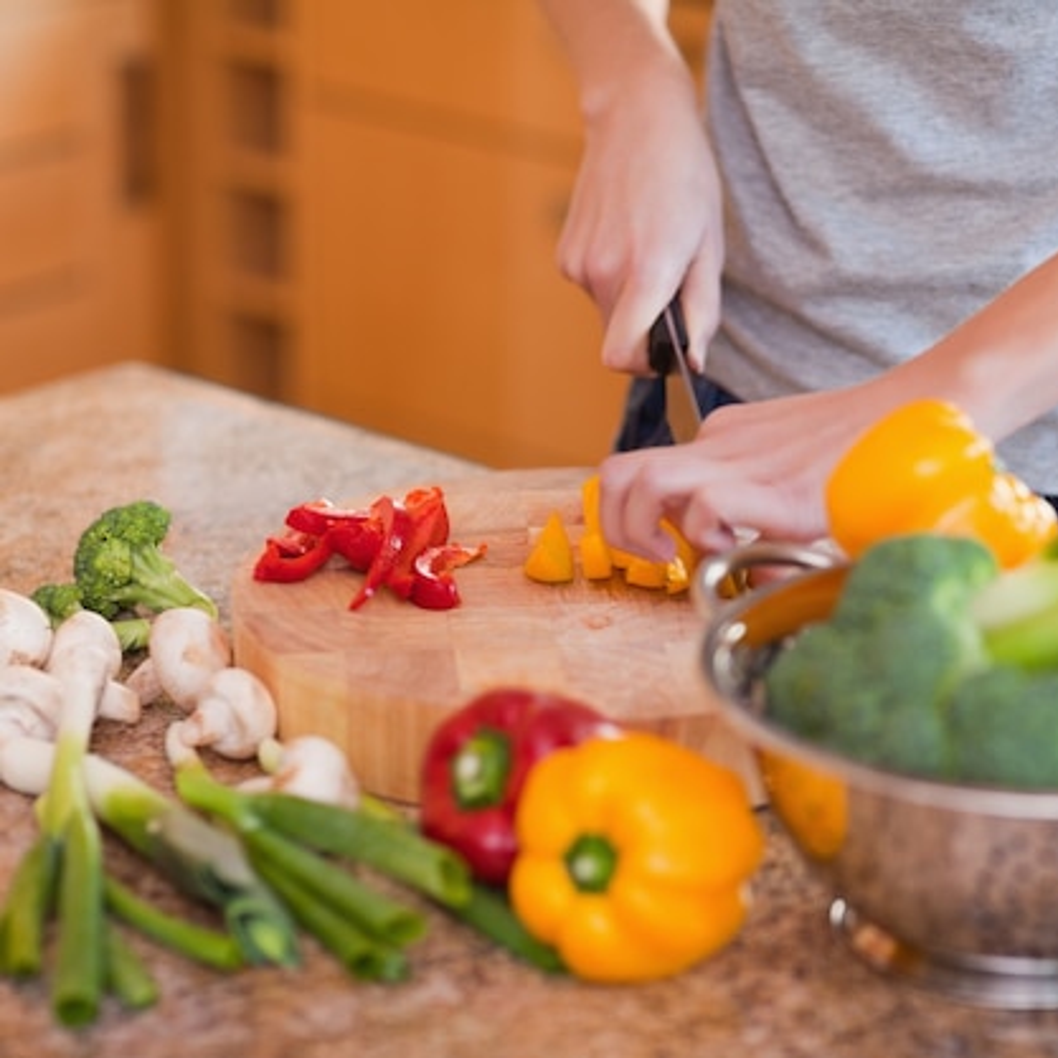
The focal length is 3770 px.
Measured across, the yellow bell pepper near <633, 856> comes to 0.08 m.
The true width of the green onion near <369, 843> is 0.02 m.
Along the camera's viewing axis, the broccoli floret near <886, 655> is 1.24 m out.
